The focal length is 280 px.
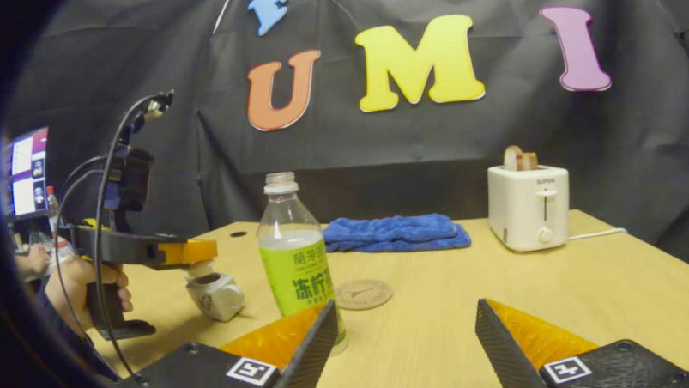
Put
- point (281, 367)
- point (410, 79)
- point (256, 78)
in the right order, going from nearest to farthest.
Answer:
point (281, 367), point (410, 79), point (256, 78)

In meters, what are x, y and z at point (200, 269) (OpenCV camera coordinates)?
(-0.206, 0.115, 0.330)

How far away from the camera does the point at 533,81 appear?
0.504 meters

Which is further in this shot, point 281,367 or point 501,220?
point 501,220

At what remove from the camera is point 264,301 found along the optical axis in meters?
0.399

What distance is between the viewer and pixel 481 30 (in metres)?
0.568

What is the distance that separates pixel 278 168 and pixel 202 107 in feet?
2.250

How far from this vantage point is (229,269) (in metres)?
0.553

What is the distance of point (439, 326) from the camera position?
271mm

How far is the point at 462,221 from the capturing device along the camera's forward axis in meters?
0.671

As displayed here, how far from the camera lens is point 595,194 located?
465 mm

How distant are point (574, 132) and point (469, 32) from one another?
1.412 ft

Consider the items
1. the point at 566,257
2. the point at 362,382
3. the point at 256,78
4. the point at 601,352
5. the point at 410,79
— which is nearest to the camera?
the point at 601,352

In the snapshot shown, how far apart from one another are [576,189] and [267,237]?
26.90 inches

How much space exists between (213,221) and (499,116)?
4.161 feet

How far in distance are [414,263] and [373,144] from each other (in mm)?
424

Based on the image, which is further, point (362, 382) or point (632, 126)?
point (632, 126)

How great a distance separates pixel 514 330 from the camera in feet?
0.295

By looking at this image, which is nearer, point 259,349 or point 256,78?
point 259,349

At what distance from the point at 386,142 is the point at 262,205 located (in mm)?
561

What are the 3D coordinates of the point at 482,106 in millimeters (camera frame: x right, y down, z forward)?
(340, -255, 598)

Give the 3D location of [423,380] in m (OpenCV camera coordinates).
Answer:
(0.057, 0.193, 0.186)

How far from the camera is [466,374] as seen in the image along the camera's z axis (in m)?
0.179
